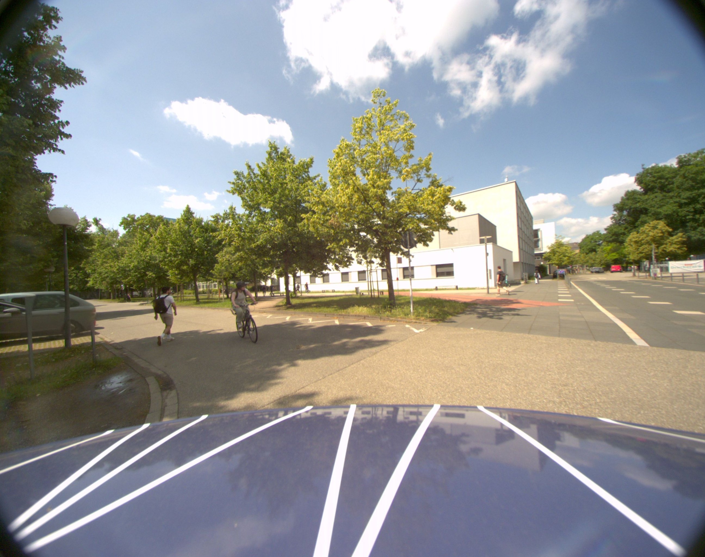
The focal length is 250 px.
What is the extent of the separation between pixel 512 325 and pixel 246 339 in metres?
7.73

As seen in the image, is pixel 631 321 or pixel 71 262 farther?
pixel 71 262

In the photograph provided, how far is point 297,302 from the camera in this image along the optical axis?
19667 mm

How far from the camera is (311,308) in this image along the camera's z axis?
44.4 feet

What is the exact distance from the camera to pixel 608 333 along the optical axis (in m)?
6.06

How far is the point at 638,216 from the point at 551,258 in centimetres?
2941

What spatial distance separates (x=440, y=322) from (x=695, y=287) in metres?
23.0

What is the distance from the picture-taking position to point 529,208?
56636 mm

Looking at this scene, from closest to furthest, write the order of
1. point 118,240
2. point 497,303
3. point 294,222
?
point 497,303
point 294,222
point 118,240

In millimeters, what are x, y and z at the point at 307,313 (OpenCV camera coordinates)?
(-2164, 1510, 11585)

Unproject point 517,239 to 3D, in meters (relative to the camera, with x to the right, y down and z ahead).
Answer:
(25.93, -6.56, 39.16)

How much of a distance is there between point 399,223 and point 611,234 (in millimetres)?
67507

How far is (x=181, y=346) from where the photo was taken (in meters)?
7.59

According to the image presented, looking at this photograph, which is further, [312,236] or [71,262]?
[71,262]

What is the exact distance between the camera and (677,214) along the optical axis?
40677mm

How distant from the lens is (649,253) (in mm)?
29986

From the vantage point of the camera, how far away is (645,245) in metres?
30.2

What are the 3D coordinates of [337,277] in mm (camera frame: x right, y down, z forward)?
(-2543, -636, 38213)

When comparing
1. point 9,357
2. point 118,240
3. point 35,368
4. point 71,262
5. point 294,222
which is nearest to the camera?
point 35,368

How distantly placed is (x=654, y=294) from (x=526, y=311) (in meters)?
11.7

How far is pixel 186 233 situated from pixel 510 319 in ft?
77.5

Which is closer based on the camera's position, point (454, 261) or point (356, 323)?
point (356, 323)

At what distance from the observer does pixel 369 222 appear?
9.25 meters
